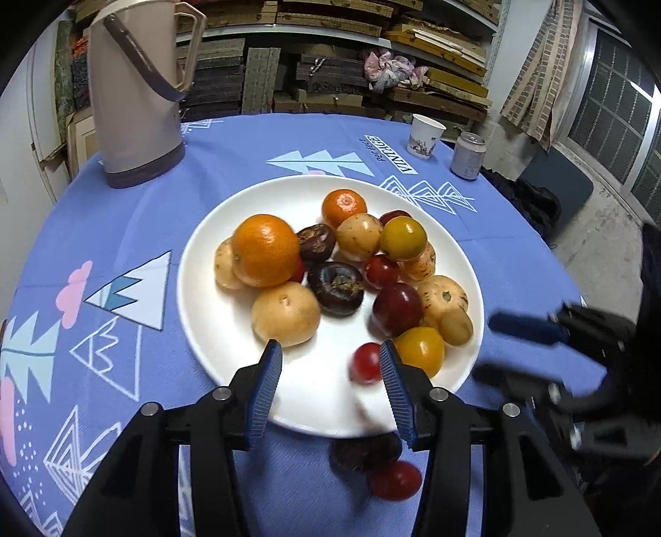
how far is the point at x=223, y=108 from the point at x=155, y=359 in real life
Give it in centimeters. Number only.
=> 133.4
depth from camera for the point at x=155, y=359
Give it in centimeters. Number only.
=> 15.5
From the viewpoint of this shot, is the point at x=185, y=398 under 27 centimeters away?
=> Yes
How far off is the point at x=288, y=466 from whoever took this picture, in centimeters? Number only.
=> 13.0
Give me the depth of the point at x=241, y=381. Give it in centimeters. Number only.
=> 8.2
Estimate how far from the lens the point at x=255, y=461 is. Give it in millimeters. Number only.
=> 128
